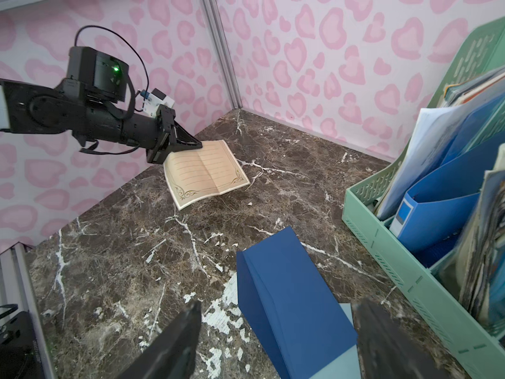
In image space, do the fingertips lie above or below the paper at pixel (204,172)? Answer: Below.
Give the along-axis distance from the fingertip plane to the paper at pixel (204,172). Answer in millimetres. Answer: 341 mm.
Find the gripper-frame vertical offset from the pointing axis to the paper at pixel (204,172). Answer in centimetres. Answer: Down 7.7 cm.
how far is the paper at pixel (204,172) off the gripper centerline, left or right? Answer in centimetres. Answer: Left 15.7 cm.
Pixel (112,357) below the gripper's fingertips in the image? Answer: Yes.
